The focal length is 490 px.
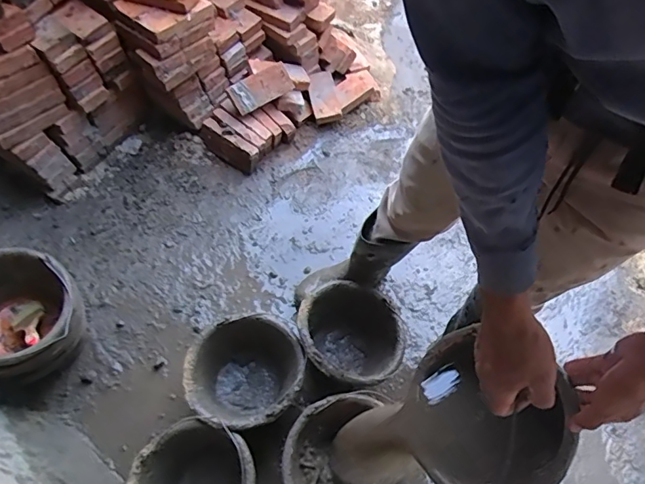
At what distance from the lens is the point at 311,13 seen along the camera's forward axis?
62.86 inches

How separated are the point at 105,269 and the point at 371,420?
897 millimetres

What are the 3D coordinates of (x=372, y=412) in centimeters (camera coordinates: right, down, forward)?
(9.4, 31.7, 89.7)

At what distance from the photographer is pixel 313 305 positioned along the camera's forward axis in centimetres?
115.5

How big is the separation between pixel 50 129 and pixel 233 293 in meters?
0.682

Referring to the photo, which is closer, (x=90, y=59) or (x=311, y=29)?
(x=90, y=59)

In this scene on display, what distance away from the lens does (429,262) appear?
4.527 feet

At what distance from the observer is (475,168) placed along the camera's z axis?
42.8 cm

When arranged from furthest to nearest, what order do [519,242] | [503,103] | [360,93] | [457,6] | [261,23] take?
[360,93]
[261,23]
[519,242]
[503,103]
[457,6]

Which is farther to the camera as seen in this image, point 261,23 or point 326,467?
point 261,23

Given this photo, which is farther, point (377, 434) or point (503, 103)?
point (377, 434)

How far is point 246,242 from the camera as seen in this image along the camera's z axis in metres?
1.430

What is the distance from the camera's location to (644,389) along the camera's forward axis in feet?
1.583

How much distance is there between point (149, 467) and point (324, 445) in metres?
0.371

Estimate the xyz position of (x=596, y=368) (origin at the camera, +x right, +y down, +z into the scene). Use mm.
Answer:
(346, 160, 593)

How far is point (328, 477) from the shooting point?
1061 mm

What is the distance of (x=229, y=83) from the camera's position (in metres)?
1.564

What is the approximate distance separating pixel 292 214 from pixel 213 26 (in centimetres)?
57.5

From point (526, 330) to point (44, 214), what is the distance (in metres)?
1.448

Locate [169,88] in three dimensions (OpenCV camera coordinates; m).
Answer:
(-0.420, -0.422, 1.368)

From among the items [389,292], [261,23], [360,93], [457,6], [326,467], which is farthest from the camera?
[360,93]

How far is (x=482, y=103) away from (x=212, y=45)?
47.63 inches

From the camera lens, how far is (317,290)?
1182 millimetres
